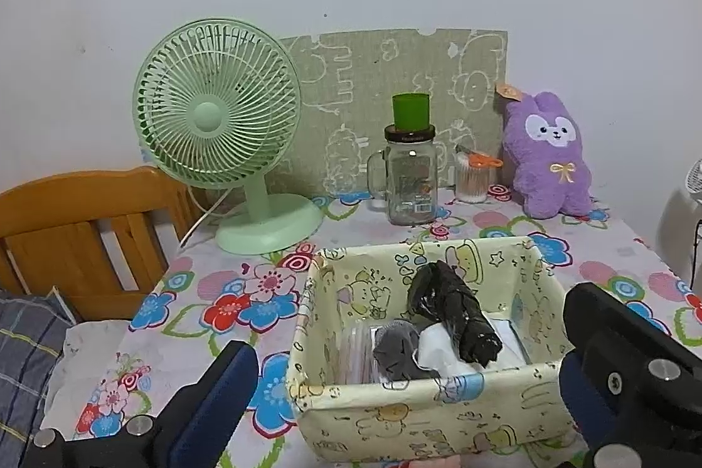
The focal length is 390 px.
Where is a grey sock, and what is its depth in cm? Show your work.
Pixel: (396, 354)
Endpoints: (377, 368), (418, 348)
Size in pixels = √((418 − 377)² + (368 − 348)²) = 46 px
True size ≈ 3.5 cm
Depth = focal length × true size ÷ size in pixels = 390 × 3.5 ÷ 46 = 29.7 cm
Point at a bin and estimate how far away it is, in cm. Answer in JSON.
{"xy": [428, 417], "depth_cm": 21.8}
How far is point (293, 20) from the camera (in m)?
0.53
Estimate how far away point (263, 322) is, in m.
0.39
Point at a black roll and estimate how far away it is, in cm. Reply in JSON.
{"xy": [456, 310], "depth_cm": 27.0}
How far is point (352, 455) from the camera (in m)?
0.23
